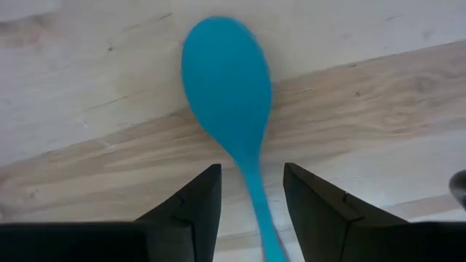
Question: To center the gripper on the blue spoon located at [223, 64], go left or right?
Answer: left

Question: Find the distance between the blue spoon located at [223, 64] and the camera. Use cm. A rough figure will do. Write numbers in words.
Answer: ten centimetres

